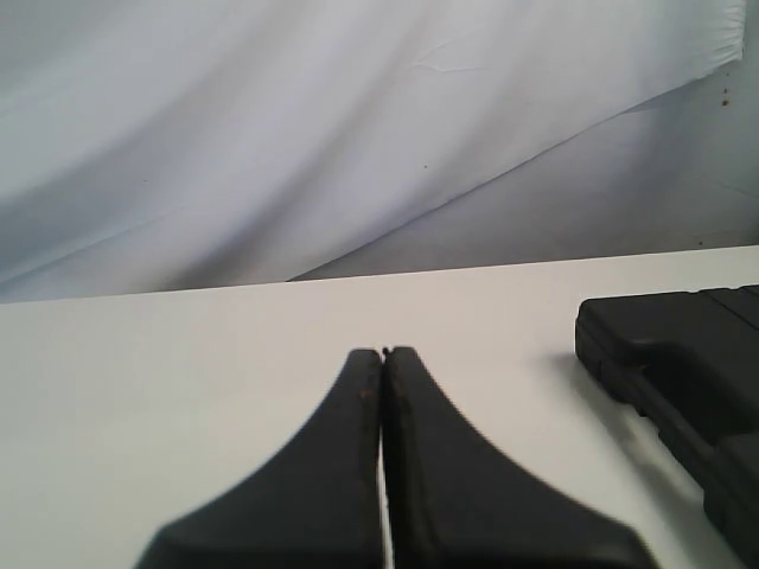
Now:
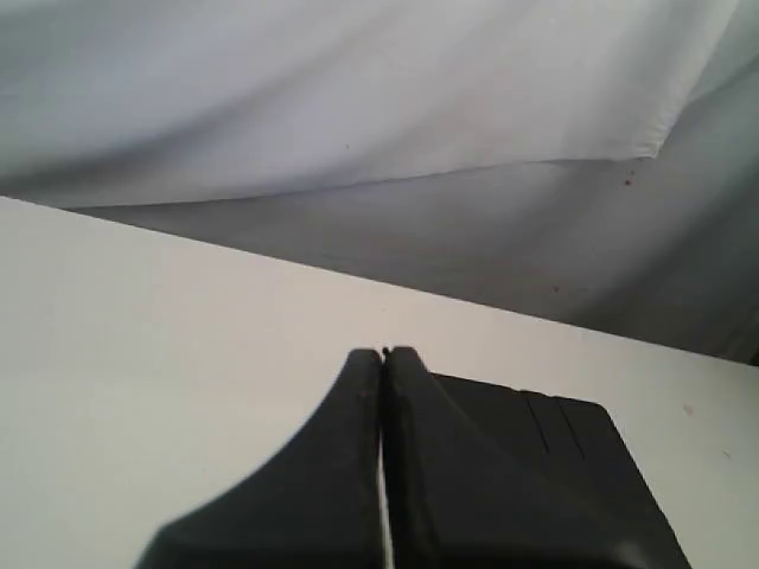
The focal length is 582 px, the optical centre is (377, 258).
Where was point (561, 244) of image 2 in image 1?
[683, 190]
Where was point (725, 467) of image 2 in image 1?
out of view
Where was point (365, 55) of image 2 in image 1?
[413, 74]
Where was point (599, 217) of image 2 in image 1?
[711, 145]
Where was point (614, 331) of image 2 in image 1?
out of view
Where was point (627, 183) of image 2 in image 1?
[725, 103]
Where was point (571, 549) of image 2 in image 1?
on the gripper
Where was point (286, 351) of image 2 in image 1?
[431, 333]
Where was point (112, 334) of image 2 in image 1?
[265, 358]
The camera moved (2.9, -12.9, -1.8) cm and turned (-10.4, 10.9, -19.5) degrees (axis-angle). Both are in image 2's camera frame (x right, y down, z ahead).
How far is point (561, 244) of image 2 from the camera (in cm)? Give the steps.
In image 1: (683, 190)
Lens distortion: small
With the camera's turn undone = (683, 190) rotated by (10.4, -10.9, 19.5) degrees = (581, 175)
Disparity in y = 175 − 244 = -69 px
Pixels from centre = 175 − 258 = -83 px
Depth = (focal length × move down − pixels from centre × move ahead) / disparity = (582 × (-12.9) − (-83) × (-1.8)) / (-69) = (-7507.8 − 149.4) / (-69) = -7657.2 / (-69) = 111.0 cm
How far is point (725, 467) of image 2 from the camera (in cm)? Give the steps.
In image 1: out of view, so can't triangulate
Estimated depth ≈ 68.5 cm
